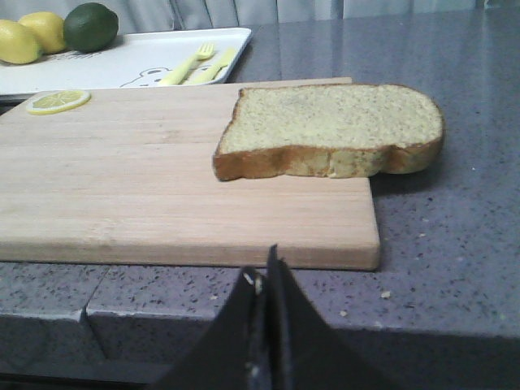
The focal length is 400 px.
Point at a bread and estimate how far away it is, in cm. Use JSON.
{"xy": [333, 130], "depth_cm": 26.0}
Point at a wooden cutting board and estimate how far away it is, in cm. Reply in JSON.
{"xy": [109, 182], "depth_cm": 25.9}
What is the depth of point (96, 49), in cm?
62.3
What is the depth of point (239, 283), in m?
0.100
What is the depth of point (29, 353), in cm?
20.8
